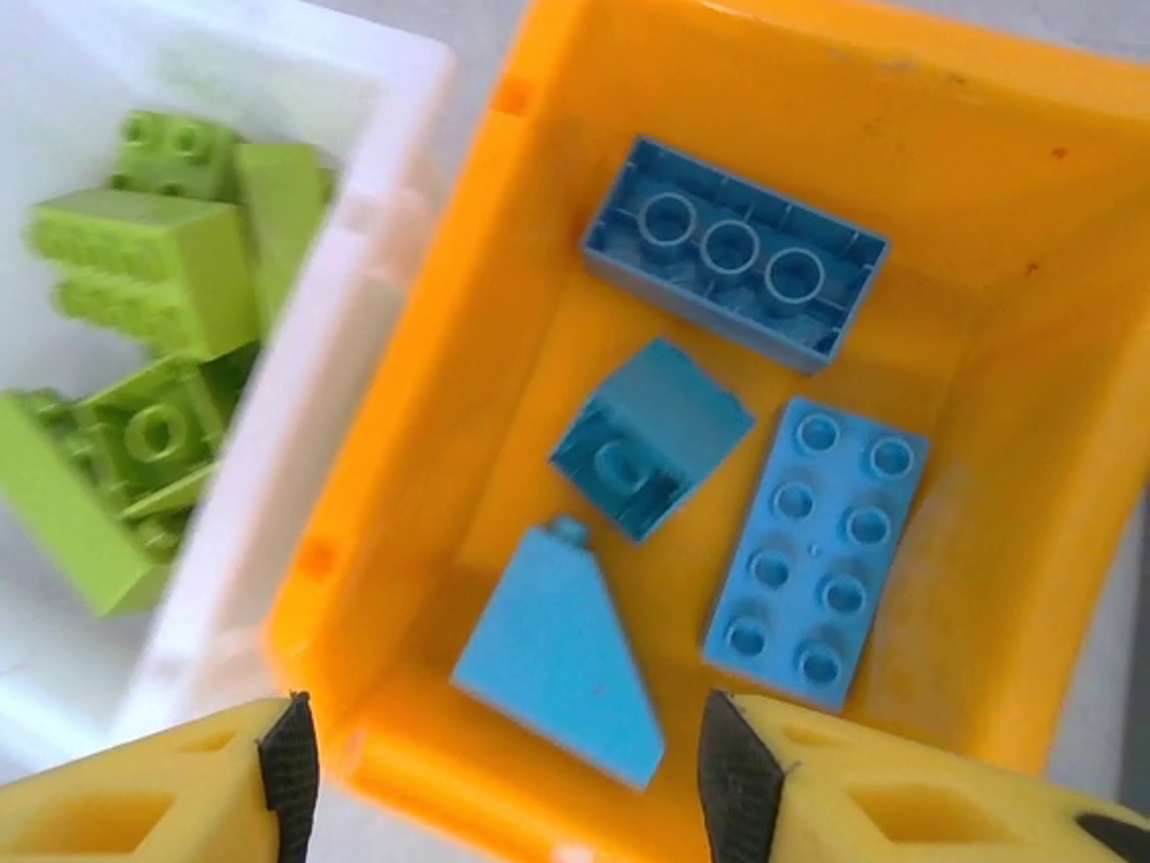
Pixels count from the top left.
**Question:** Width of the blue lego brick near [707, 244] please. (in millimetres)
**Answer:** 33

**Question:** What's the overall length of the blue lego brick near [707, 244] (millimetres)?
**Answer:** 61

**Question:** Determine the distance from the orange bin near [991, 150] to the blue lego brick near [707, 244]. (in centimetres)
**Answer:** 5.7

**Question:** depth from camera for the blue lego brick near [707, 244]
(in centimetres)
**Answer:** 18.2

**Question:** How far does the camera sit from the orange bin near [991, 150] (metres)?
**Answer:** 0.144

